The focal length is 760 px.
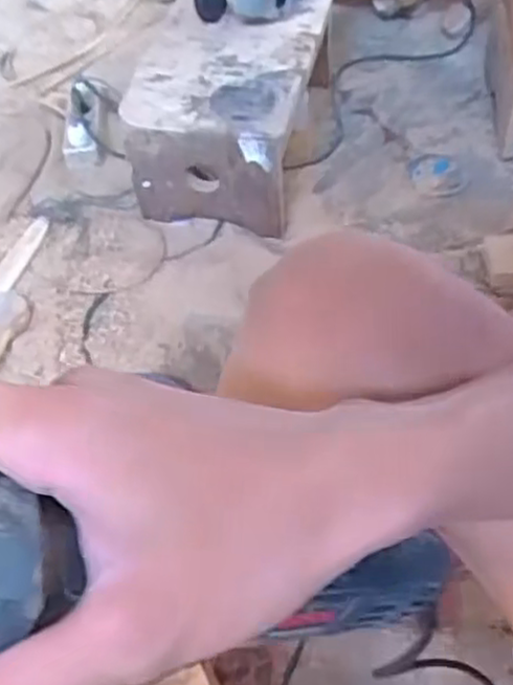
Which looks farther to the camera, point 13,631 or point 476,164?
point 476,164

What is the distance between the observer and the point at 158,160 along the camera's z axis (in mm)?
1044

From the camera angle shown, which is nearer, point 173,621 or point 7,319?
point 173,621

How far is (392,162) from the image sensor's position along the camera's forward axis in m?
1.19

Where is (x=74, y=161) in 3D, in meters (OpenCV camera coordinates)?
(-0.297, -0.296, 1.241)

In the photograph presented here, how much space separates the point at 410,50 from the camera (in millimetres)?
1351

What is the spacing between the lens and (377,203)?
1.13 m

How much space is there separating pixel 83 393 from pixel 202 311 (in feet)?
2.66

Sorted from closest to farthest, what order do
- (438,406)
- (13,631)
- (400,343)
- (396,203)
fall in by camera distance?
(13,631), (438,406), (400,343), (396,203)

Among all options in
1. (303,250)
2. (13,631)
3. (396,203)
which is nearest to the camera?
(13,631)

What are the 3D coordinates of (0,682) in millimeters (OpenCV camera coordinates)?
(-63, 84, 187)

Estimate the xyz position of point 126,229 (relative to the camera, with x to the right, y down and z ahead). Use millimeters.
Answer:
(-194, -168, 1129)

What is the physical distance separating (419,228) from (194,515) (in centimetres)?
95.3

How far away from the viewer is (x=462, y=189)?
1.15m

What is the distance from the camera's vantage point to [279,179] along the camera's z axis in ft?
3.43

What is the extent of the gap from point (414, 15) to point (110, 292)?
780 millimetres

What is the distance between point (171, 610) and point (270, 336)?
0.19m

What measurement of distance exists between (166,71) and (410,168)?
39.0 centimetres

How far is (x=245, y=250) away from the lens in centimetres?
109.2

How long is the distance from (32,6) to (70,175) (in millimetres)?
522

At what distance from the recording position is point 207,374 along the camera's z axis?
1.00m

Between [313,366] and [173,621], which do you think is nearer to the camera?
[173,621]

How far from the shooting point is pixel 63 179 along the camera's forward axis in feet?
4.12
